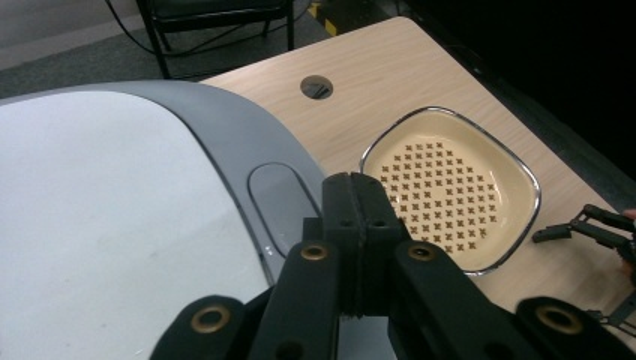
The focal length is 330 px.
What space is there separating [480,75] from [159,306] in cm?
166.6

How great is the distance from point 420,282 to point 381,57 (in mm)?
526

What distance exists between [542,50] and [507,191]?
47.36 inches

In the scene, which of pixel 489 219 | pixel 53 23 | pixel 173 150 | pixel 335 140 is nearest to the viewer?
pixel 173 150

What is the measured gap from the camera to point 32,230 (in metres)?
0.101

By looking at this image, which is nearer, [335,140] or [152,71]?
[335,140]

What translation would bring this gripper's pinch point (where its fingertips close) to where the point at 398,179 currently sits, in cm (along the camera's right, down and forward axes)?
(6.6, -0.8, 19.4)

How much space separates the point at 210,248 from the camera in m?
0.106

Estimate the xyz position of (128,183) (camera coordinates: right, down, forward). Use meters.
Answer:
(-0.066, 0.001, 0.112)

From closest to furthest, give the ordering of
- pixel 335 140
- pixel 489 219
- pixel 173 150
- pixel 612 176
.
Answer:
pixel 173 150 → pixel 489 219 → pixel 335 140 → pixel 612 176

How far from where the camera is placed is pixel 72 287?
0.094 m

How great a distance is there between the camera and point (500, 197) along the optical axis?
30.5cm

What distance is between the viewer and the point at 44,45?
1311mm

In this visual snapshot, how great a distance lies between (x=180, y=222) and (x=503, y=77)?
1.589m

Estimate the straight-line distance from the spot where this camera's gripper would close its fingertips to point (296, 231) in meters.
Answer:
0.021

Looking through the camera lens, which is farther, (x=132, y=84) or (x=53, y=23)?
(x=53, y=23)

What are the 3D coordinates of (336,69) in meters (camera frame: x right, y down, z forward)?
(0.029, -0.173, 0.509)

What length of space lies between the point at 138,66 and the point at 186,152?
145.0cm

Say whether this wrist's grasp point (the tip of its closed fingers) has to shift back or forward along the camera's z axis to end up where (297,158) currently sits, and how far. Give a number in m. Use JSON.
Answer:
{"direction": "forward", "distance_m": 0.021}

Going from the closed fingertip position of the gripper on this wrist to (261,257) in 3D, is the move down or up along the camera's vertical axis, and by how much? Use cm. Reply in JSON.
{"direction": "down", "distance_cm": 1.8}

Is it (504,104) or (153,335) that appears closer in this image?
(153,335)

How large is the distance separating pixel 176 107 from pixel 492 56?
1.568 metres

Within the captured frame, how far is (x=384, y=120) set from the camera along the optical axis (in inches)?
18.54

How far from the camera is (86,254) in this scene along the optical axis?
99 millimetres

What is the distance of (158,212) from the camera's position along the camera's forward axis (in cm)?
10.9

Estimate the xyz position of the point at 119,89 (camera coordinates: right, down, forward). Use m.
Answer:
(-0.084, -0.038, 0.137)

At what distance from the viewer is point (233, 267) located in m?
0.105
